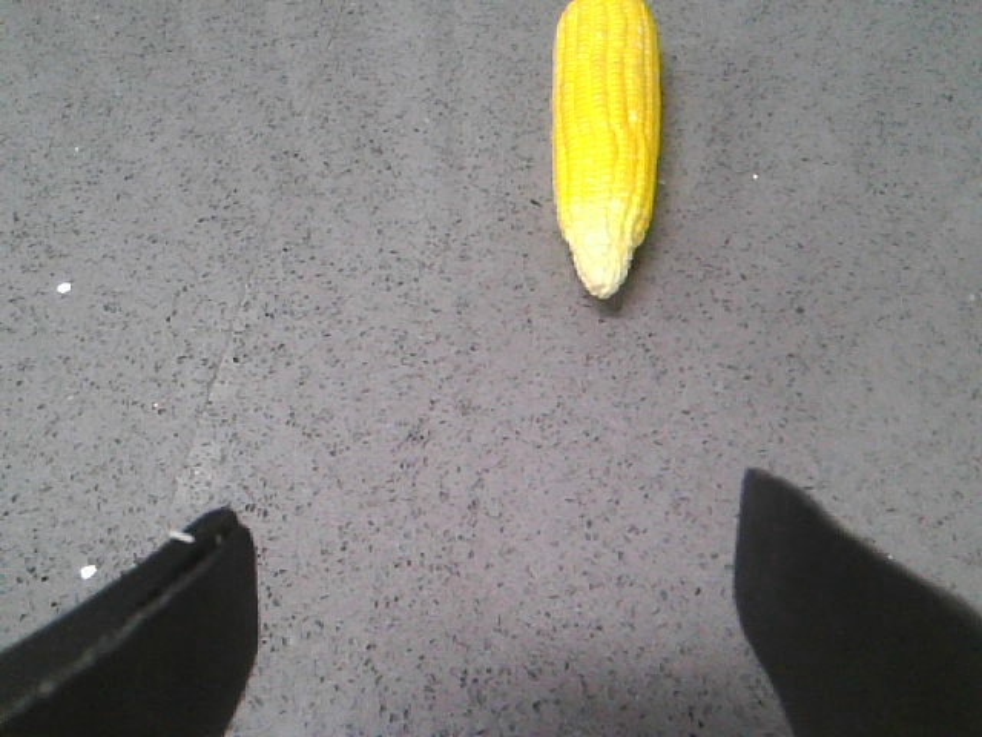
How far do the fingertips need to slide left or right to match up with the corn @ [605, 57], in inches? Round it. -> right by 2 inches
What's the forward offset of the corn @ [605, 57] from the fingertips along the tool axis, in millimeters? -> 276 millimeters
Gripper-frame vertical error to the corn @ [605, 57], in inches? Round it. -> up by 3 inches
